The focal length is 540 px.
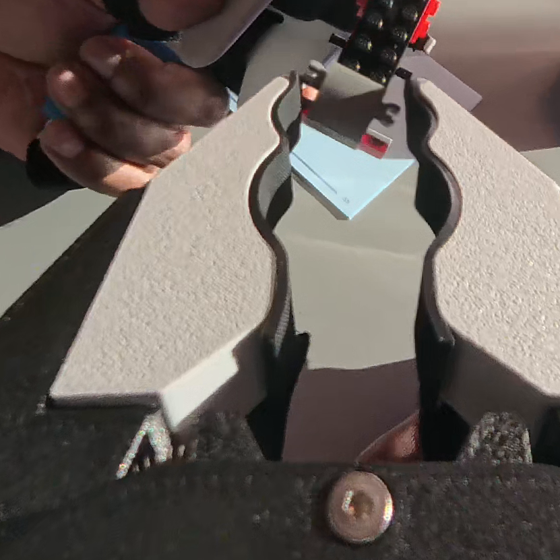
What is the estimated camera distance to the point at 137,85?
0.634ft

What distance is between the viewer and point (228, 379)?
75 millimetres

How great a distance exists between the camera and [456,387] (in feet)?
0.250

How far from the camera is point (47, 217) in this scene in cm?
26.3

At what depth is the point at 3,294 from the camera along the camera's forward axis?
248mm
